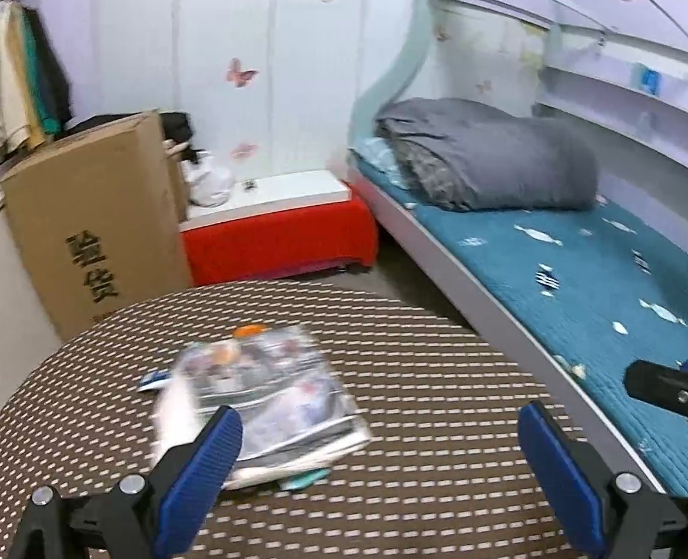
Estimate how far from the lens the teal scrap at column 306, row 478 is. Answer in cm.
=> 20.7
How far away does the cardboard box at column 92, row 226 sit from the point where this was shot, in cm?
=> 76.9
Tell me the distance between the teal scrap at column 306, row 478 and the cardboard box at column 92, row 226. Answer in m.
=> 0.890
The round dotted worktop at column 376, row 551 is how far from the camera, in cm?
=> 16.8
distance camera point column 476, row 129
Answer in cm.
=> 125.3
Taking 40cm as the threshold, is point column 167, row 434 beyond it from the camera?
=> No
